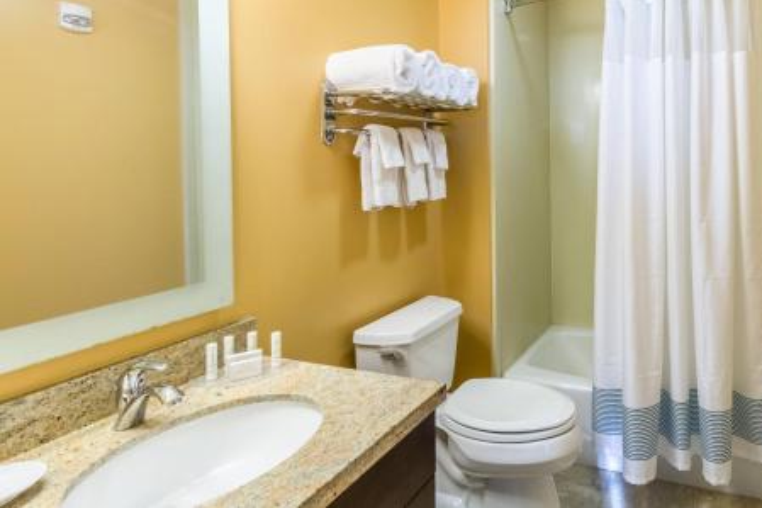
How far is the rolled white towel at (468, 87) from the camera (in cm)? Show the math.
Edge pixels: (469, 67), (471, 107)
Actual size ≈ 15.3 cm
Size in pixels = sqrt((471 - 469)^2 + (107 - 67)^2) = 40 px
Focal length ≈ 560 px
Depth = focal length * actual size / size in pixels = 560 * 15.3 / 40 = 214.2 cm
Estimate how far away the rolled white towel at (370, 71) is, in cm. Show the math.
Edge pixels: (324, 67), (407, 67)
Actual size ≈ 25.2 cm
Size in pixels = 407 - 324 = 83 px
Depth = focal length * actual size / size in pixels = 560 * 25.2 / 83 = 170.0 cm
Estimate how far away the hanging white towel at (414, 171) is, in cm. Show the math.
Edge pixels: (412, 127), (418, 203)
Actual size ≈ 27.1 cm
Size in pixels = sqrt((418 - 412)^2 + (203 - 127)^2) = 76 px
Depth = focal length * actual size / size in pixels = 560 * 27.1 / 76 = 199.7 cm
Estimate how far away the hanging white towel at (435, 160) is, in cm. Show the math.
Edge pixels: (435, 128), (439, 200)
Actual size ≈ 27.5 cm
Size in pixels = sqrt((439 - 435)^2 + (200 - 128)^2) = 72 px
Depth = focal length * actual size / size in pixels = 560 * 27.5 / 72 = 213.9 cm
